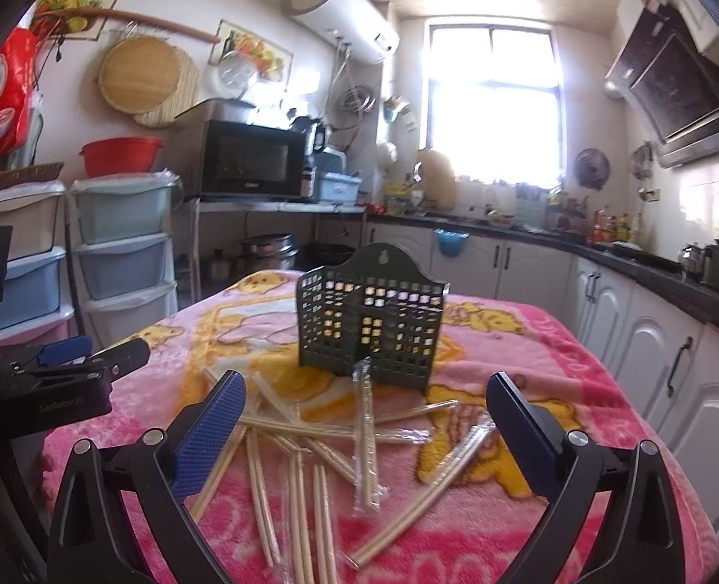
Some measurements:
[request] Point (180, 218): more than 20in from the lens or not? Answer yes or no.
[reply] Yes
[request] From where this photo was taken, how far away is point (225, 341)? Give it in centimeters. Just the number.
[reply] 43.5
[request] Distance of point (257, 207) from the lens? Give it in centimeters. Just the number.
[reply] 101.2
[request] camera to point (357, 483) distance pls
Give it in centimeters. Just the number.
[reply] 20.6
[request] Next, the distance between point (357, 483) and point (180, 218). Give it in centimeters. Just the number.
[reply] 105.5
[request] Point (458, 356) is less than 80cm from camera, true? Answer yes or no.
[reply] Yes
